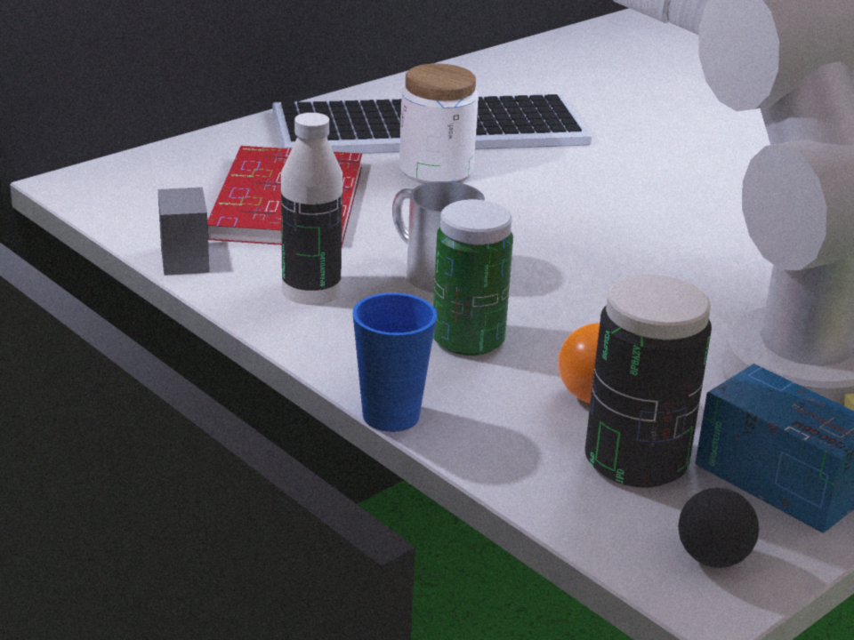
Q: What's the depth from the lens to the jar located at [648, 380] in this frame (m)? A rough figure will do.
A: The photo places the jar located at [648, 380] at a depth of 1.1 metres.
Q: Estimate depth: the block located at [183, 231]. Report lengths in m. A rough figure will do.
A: From the look of it, the block located at [183, 231] is 1.4 metres from the camera.
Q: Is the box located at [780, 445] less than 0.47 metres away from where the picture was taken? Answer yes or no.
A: no
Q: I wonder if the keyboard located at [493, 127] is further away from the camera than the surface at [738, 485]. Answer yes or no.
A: yes
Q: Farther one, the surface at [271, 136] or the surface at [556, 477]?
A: Of the surface at [271, 136] and the surface at [556, 477], the one farther from the camera is the surface at [271, 136].
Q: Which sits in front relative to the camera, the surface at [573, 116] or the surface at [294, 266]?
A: Of the surface at [294, 266] and the surface at [573, 116], the one nearer the lens is the surface at [294, 266].
